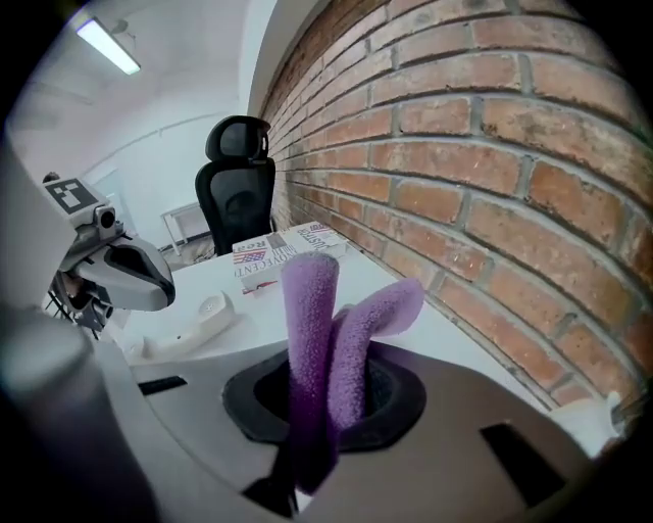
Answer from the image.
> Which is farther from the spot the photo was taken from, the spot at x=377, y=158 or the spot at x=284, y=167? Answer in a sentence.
The spot at x=284, y=167 is the more distant one.
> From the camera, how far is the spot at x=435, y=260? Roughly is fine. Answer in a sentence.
That's 208 mm.
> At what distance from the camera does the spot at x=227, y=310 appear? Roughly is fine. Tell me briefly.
Close to 189 mm.
